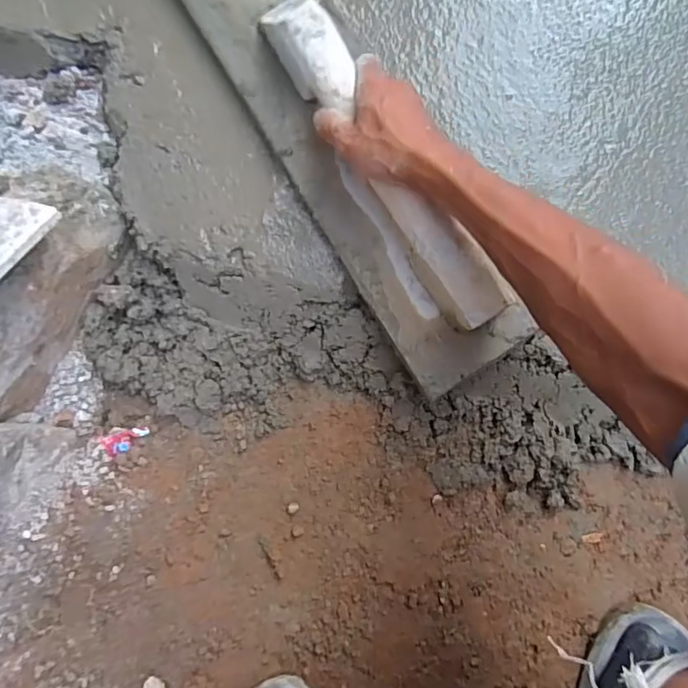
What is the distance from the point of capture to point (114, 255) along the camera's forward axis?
51.5 cm

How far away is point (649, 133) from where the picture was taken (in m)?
0.485

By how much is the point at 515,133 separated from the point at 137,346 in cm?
41.1

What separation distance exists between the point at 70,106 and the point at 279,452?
0.377m

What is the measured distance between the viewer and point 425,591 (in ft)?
1.667

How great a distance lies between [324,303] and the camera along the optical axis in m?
0.504

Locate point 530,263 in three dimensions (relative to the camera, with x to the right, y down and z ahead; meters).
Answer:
(0.119, -0.051, 0.322)

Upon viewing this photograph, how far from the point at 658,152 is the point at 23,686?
0.766 m

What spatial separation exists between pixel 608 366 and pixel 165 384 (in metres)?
0.395

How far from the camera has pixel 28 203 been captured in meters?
0.433

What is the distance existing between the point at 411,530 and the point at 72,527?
12.06 inches

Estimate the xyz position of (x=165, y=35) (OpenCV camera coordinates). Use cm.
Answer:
(-16.0, -28.3, 50.7)

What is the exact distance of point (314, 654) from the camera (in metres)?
0.513

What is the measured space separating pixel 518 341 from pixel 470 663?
1.009 feet

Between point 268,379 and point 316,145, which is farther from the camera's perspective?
point 268,379

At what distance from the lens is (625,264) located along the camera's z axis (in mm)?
289

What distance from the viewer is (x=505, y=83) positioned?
1.612ft

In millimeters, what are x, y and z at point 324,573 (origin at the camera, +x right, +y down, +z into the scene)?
(-14, 214, 517)

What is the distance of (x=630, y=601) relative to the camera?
1.664 feet
